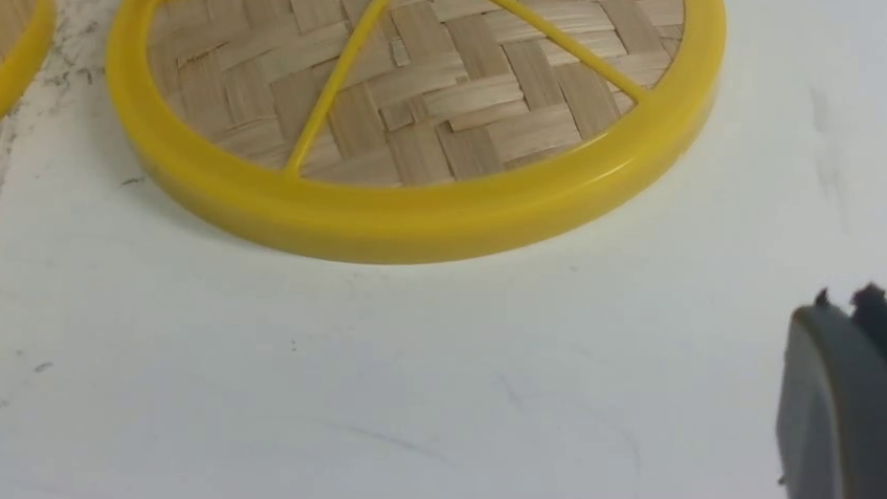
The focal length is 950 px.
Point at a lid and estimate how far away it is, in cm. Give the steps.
Location: (417, 48)
Endpoints: (112, 89), (724, 35)
Apparent size = sqrt((724 - 112)**2 + (89 - 35)**2) = 614 px
Actual size ~ 21.3 cm
Distance from the camera = focal length * actual size / apparent size = 950 * 21.3 / 614 = 33.0 cm
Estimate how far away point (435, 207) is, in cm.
28.0
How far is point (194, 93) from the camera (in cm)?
32.0
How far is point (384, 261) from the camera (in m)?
0.285
